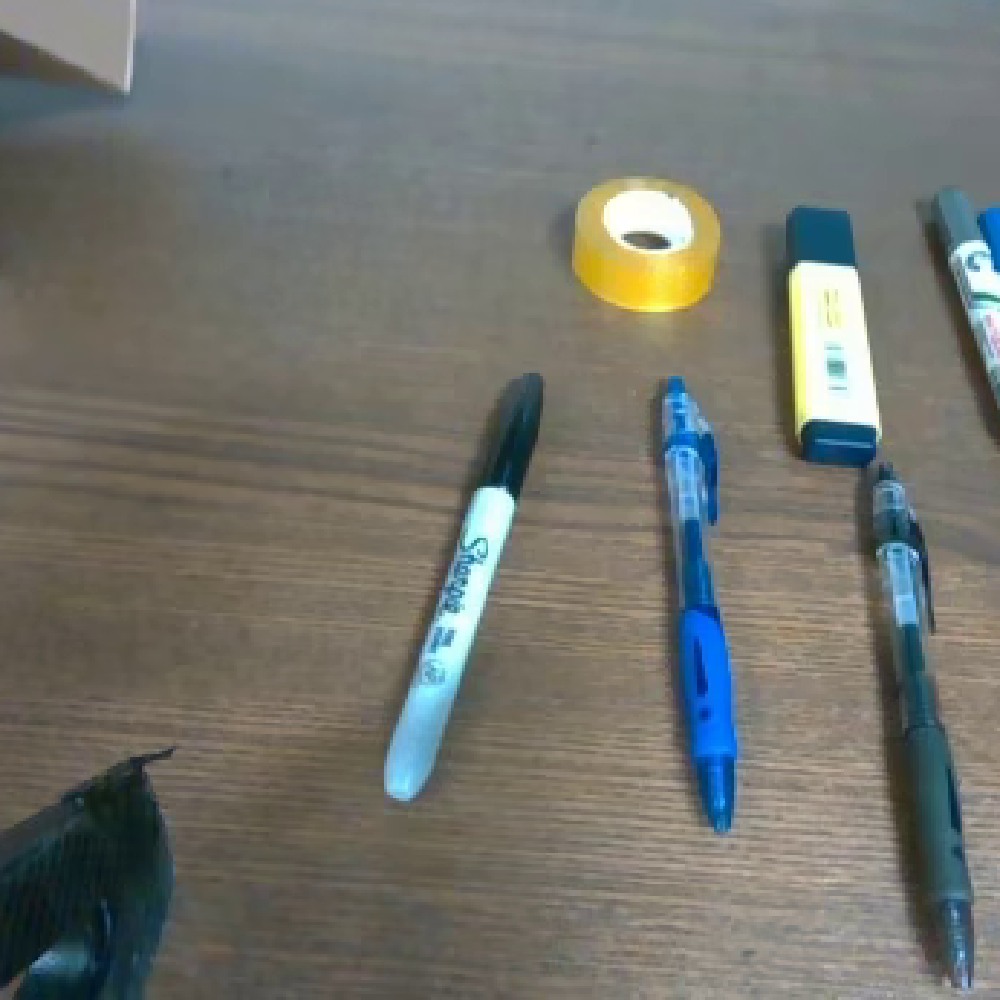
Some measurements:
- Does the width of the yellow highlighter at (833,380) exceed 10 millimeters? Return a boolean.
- True
